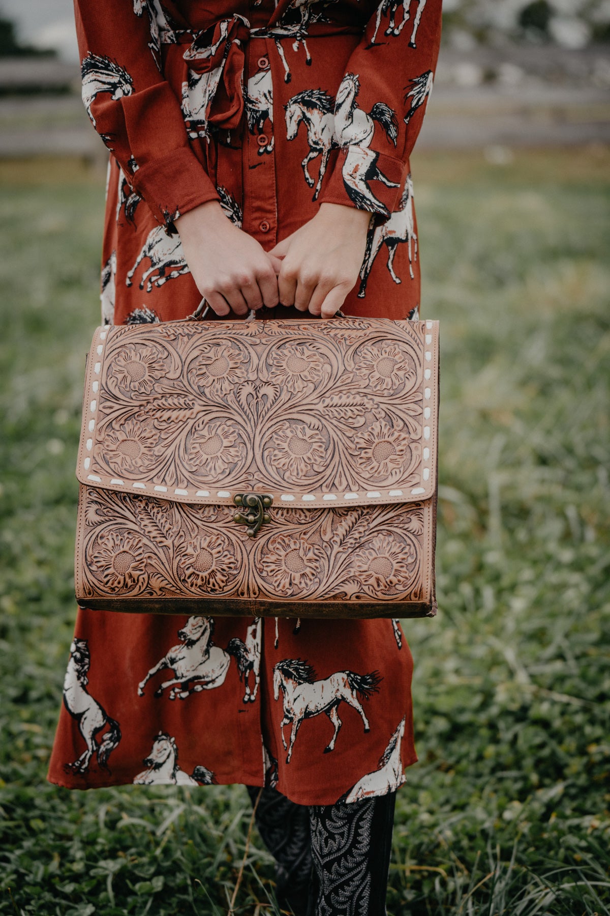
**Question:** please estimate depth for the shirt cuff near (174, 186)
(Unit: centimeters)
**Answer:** approx. 112.9 centimeters

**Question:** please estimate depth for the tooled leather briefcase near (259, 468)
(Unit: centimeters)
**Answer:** approx. 109.9 centimeters

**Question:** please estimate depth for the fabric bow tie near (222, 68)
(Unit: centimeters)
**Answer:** approx. 114.2 centimeters

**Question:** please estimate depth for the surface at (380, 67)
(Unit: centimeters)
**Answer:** approx. 112.7 centimeters

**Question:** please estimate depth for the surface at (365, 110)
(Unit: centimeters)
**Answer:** approx. 112.2 centimeters

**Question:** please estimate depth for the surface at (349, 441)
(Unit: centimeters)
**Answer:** approx. 109.7 centimeters

